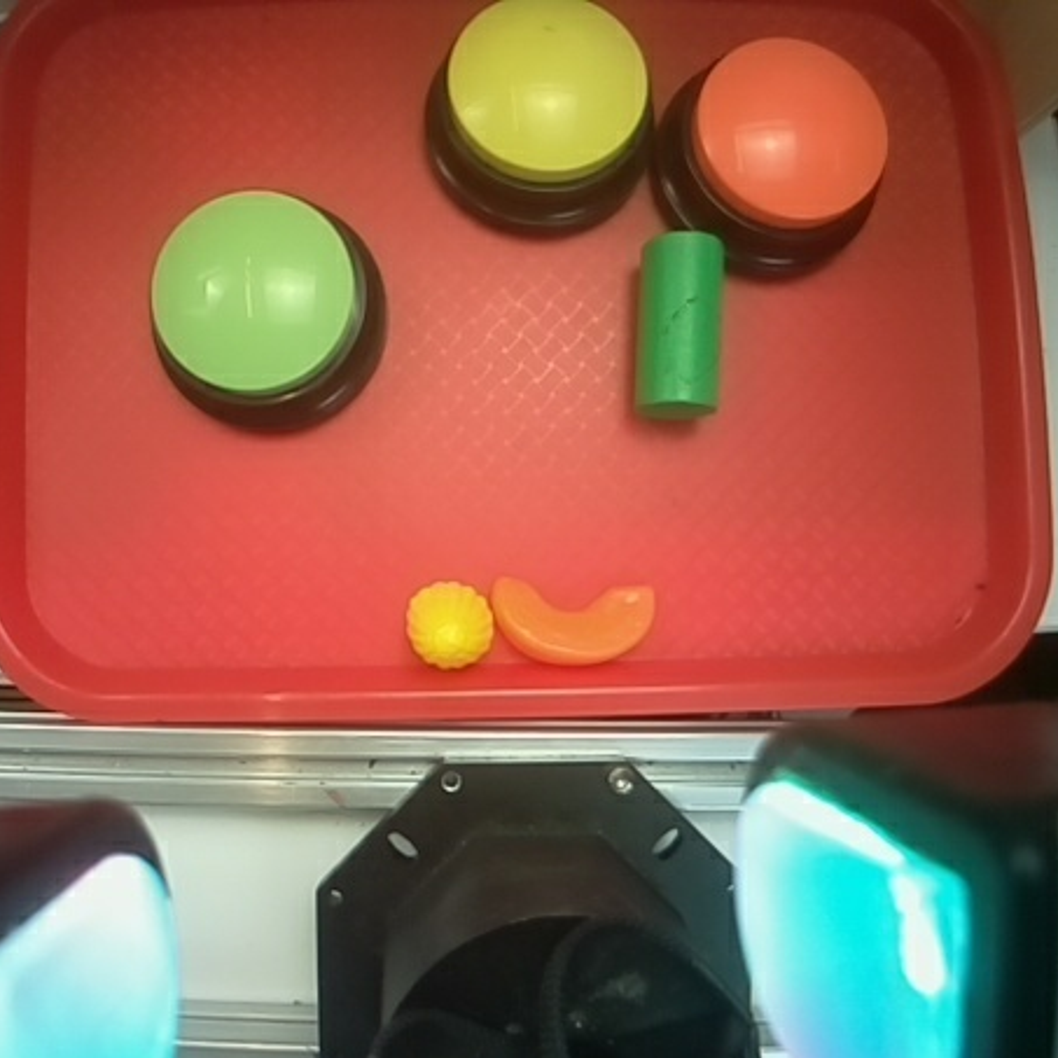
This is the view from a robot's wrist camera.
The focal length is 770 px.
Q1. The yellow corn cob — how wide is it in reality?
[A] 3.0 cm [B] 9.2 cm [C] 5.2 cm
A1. A

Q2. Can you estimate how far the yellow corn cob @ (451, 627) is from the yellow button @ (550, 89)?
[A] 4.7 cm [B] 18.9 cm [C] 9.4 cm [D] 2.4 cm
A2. B

